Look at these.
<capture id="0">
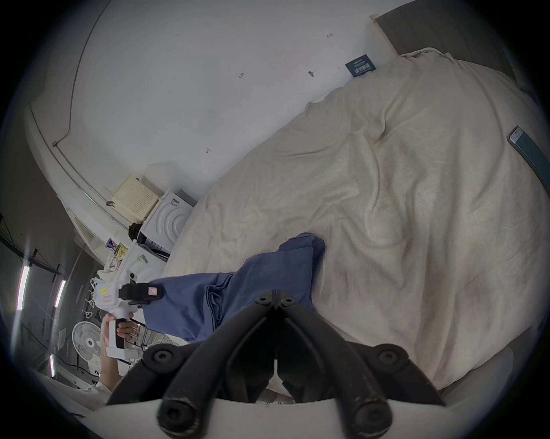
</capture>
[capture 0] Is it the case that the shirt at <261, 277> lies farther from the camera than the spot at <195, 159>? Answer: No.
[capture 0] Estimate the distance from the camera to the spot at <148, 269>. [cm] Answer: Depth: 99.3 centimeters.
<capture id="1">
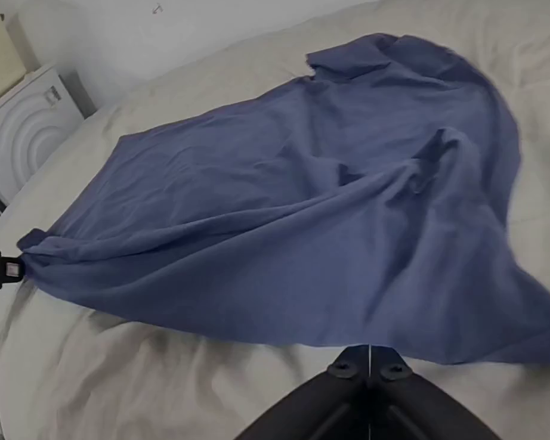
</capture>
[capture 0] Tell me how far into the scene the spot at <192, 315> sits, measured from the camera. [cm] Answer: Roughly 24.2 centimeters.
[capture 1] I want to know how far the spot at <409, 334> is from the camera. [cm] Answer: 15.2 centimeters.
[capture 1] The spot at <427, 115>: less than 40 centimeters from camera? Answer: Yes.
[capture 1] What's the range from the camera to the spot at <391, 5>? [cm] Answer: The camera is 68.2 centimeters from the spot at <391, 5>.
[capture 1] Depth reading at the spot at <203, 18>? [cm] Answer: That's 110.2 centimeters.
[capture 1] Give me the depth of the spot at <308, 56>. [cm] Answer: The spot at <308, 56> sits about 40.2 centimeters away.
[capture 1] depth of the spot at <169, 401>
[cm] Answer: That's 20.9 centimeters.
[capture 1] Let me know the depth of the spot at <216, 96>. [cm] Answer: Somewhere near 59.2 centimeters.
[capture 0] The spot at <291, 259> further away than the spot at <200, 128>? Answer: No.
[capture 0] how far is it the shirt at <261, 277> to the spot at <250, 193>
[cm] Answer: Just about 38.7 centimeters.
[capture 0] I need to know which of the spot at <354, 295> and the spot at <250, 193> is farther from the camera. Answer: The spot at <250, 193>, I'd say.
